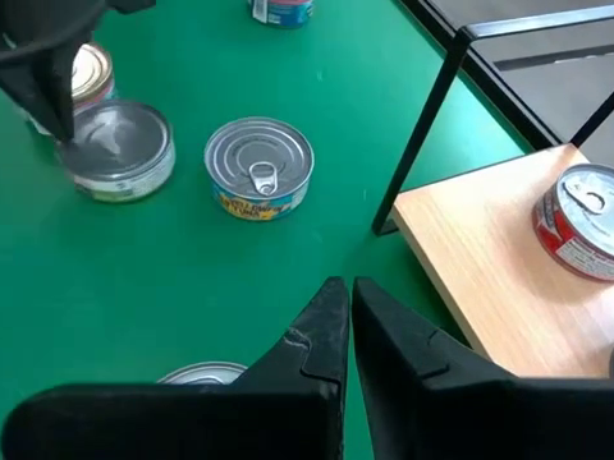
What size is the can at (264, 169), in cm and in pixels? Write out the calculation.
Physical size ≈ 8.1 cm
Opposite edges: (207, 169), (312, 169)
Size in the image = 312 - 207 = 105 px
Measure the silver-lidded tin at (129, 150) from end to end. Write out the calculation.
Physical size ≈ 8.3 cm
Opposite edges: (59, 150), (174, 150)
Size in the image = 174 - 59 = 115 px
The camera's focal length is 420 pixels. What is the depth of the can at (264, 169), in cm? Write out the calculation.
Distance from the camera = focal length × physical size / size in the image = 420 × 8.1 / 105 = 32.4 cm
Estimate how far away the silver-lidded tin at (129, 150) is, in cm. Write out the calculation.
Distance from the camera = focal length × physical size / size in the image = 420 × 8.3 / 115 = 30.3 cm
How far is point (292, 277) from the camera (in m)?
0.314
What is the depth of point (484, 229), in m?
0.306
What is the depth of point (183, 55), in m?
0.433
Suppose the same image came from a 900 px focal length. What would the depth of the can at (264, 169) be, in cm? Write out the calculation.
Distance from the camera = focal length × physical size / size in the image = 900 × 8.1 / 105 = 69.4 cm
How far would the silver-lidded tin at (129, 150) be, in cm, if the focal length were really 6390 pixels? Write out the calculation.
Distance from the camera = focal length × physical size / size in the image = 6390 × 8.3 / 115 = 461.2 cm
